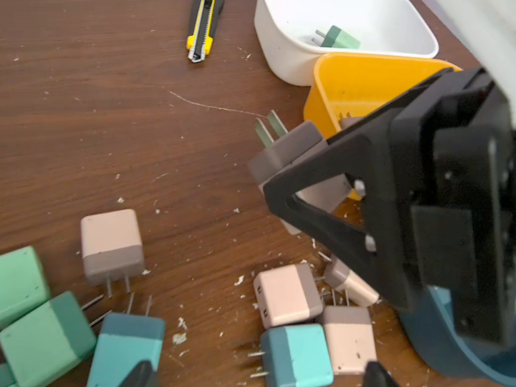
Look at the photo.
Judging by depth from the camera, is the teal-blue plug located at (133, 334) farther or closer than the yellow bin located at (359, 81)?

closer

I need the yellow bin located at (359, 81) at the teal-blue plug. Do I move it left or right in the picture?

left

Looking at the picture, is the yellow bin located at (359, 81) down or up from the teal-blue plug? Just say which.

up

